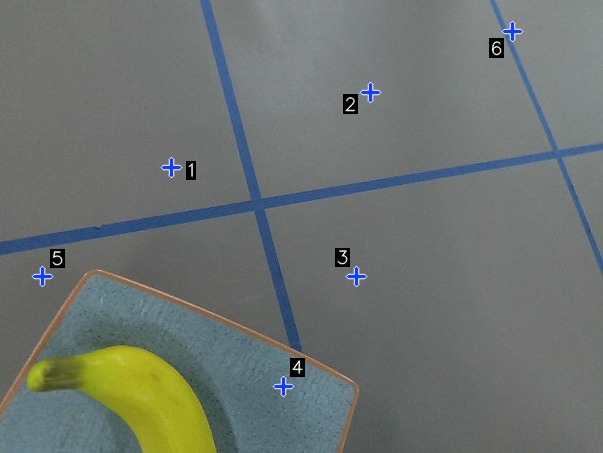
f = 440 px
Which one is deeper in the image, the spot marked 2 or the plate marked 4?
the spot marked 2
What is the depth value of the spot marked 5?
Its depth is about 0.327 m.
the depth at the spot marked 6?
0.588 m from the camera.
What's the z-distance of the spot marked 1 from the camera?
The depth is 0.382 m.
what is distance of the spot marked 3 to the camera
0.414 m.
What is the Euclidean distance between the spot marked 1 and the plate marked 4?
approx 0.207 m
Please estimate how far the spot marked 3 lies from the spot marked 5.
Close to 0.261 m.
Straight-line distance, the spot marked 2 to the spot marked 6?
About 0.263 m apart.
